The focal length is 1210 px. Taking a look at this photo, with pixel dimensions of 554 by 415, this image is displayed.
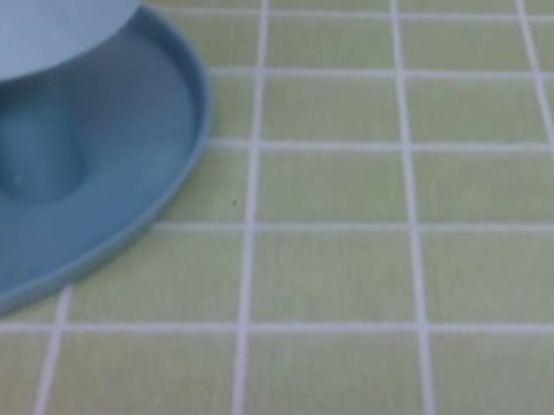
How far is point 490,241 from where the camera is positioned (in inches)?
14.52

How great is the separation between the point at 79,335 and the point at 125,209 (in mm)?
49

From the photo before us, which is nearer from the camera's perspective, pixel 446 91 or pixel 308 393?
pixel 308 393

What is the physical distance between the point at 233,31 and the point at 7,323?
0.504 feet

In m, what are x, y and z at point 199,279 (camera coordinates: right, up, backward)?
(-0.022, -0.021, -0.357)

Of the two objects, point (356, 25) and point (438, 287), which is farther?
point (356, 25)

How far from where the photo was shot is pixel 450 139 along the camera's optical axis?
0.41 m

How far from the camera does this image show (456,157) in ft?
1.30

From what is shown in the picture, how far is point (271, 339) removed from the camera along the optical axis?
0.34 m

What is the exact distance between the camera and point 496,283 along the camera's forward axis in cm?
35.5

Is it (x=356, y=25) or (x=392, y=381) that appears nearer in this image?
(x=392, y=381)

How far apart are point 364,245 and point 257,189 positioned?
4.1 centimetres

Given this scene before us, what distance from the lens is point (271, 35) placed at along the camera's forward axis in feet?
1.47

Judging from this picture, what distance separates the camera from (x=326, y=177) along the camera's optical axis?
1.278ft

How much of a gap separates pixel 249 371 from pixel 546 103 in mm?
157

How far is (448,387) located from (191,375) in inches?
2.73

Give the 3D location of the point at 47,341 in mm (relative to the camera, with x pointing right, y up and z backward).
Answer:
(-63, -37, -340)

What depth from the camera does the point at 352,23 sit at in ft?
1.49

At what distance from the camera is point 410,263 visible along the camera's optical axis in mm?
362

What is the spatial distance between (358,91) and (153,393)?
146 millimetres

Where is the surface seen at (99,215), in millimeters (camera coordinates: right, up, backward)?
(-54, -2, -374)
